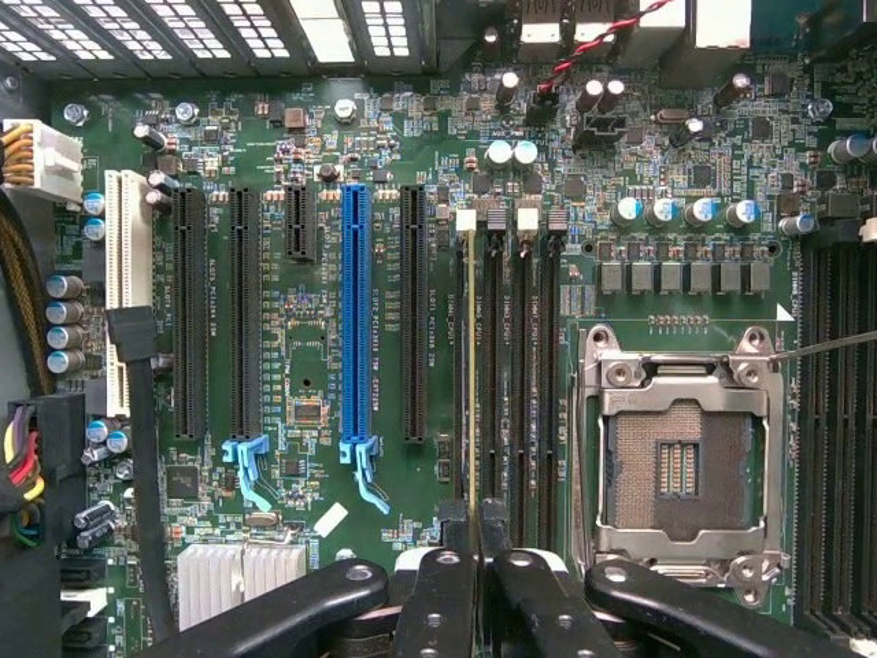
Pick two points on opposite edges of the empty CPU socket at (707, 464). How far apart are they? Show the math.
Real span ≈ 6.5 cm
Endpoints: (601, 467), (780, 463)
Apparent span = √((780 - 601)² + (467 - 463)²) = 179 px
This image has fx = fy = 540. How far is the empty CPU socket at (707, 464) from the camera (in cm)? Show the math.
Distance from the camera = focal length · real span / apparent span = 540 · 6.5 / 179 = 19.6 cm
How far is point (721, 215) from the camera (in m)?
0.19
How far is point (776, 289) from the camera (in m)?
0.19
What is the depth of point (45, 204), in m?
0.19
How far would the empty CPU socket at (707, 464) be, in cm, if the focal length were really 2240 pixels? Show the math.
Distance from the camera = focal length · real span / apparent span = 2240 · 6.5 / 179 = 81.3 cm
